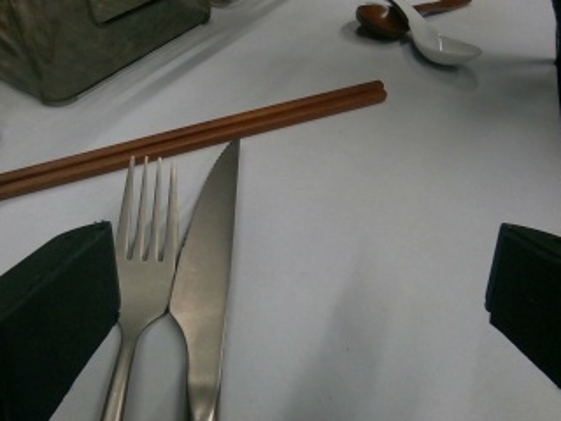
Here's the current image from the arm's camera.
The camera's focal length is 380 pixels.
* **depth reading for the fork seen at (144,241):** 0.155 meters
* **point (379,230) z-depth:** 0.180 meters
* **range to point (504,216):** 0.200 meters
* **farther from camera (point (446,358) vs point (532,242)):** Point (446,358)
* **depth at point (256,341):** 0.136 meters
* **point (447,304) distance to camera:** 0.160 meters
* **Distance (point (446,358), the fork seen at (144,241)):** 0.126 meters
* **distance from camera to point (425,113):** 0.252 meters
